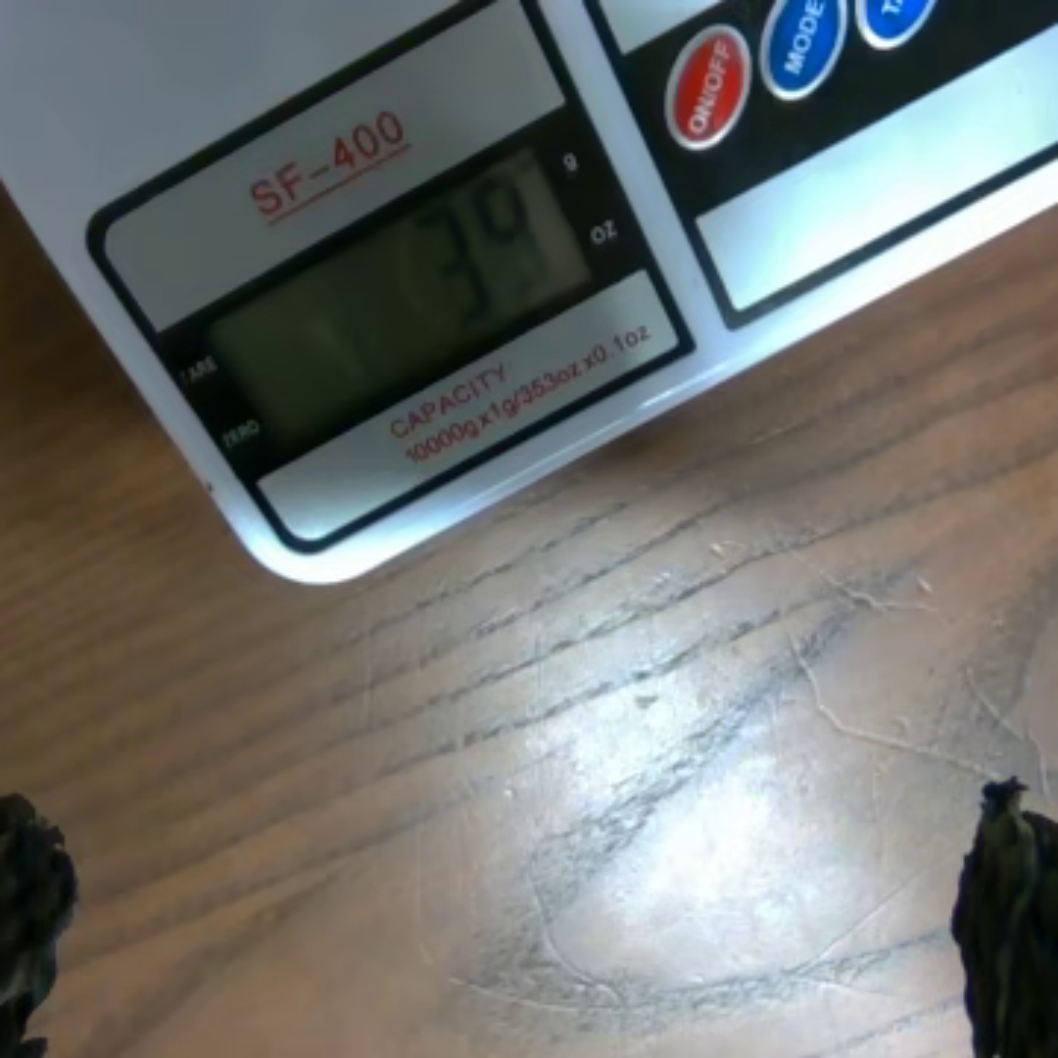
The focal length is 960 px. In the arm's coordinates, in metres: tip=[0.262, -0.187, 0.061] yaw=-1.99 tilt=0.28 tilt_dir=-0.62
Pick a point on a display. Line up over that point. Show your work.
Display: pixel (360, 327)
Going straight down, the gripper lands at: (491, 645)
Gap right in the picture ~ -0.020 m
Gap up in the picture ~ 0.054 m
Picture right, in the arm's axes = (cos(yaw), sin(yaw)) = (cos(-1.99), sin(-1.99)) = (-0.407, -0.913)
Picture up, in the arm's axes = (-sin(yaw), cos(yaw)) = (0.913, -0.407)
Move = gap right * picture right + gap up * picture up = -0.020 * (-0.407, -0.913) + 0.054 * (0.913, -0.407) = (0.057, -0.004) m
New position = tip + move = (0.262, -0.187) + (0.057, -0.004) = (0.319, -0.191) m
Distance to move = sqrt(0.057**2 + (-0.004)**2) = 0.057 m
Lined up before the move (within 0.02 m)? 0.057 >= 0.02, so no
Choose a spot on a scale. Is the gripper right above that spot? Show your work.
Scale: pixel (433, 224)
Going straight down, the gripper lands at: (491, 645)
Gap right in the picture ~ -0.009 m
Gap up in the picture ~ 0.067 m
Picture right, in the arm's axes = (cos(yaw), sin(yaw)) = (cos(-1.99), sin(-1.99)) = (-0.407, -0.913)
Picture up, in the arm's axes = (-sin(yaw), cos(yaw)) = (0.913, -0.407)
Move = gap right * picture right + gap up * picture up = -0.009 * (-0.407, -0.913) + 0.067 * (0.913, -0.407) = (0.065, -0.019) m
New position = tip + move = (0.262, -0.187) + (0.065, -0.019) = (0.327, -0.206) m
Distance to move = sqrt(0.065**2 + (-0.019)**2) = 0.068 m
Lined up (within 0.02 m)? 0.068 >= 0.02, so no
